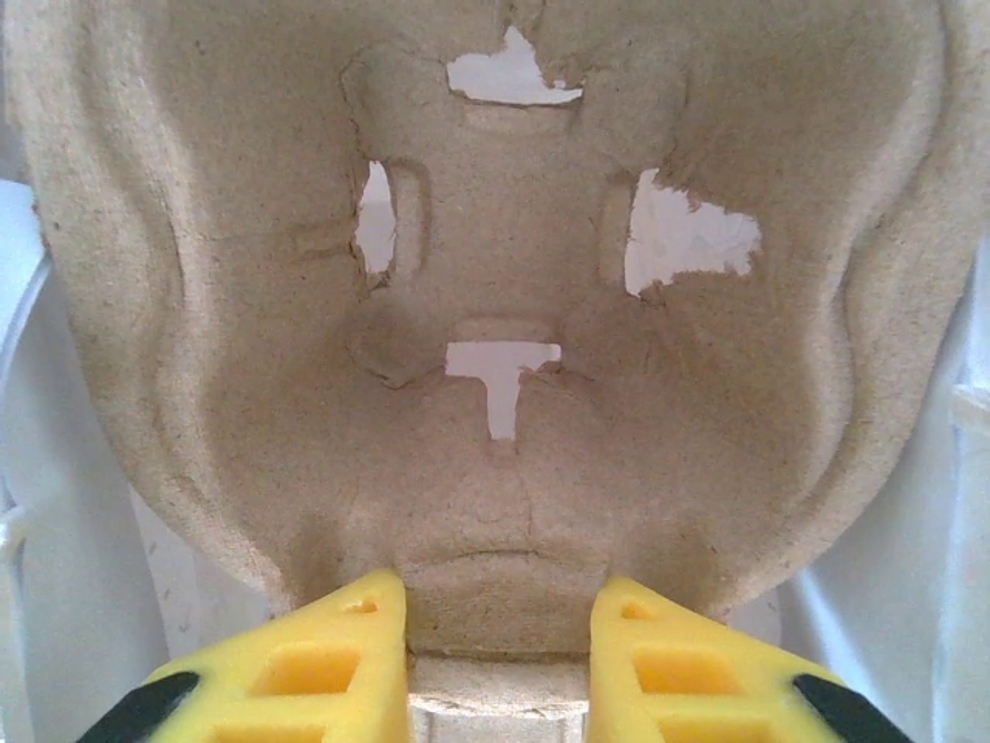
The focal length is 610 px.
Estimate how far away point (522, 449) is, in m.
0.10
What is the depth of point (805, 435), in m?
0.08
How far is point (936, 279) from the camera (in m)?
0.07
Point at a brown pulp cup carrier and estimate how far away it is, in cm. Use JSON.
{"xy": [495, 311], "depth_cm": 10.9}
